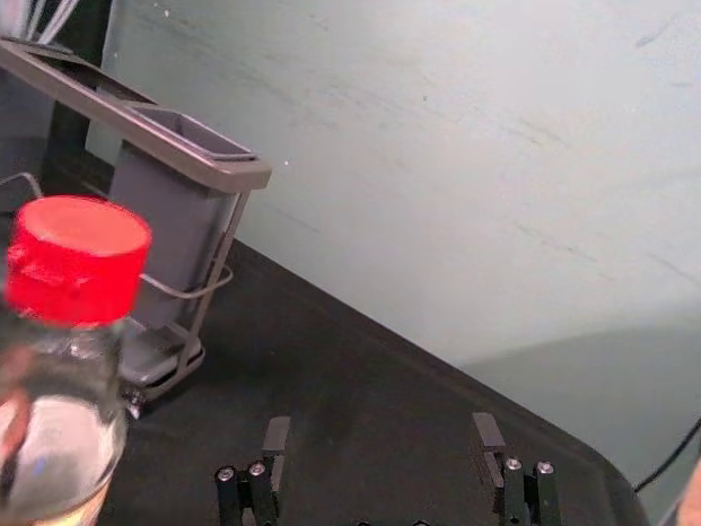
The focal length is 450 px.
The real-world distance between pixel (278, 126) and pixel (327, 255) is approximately 248 millimeters.
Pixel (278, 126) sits 796 millimeters from the camera.
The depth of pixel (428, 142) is 731 millimeters.
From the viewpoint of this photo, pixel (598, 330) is 731 millimeters away.
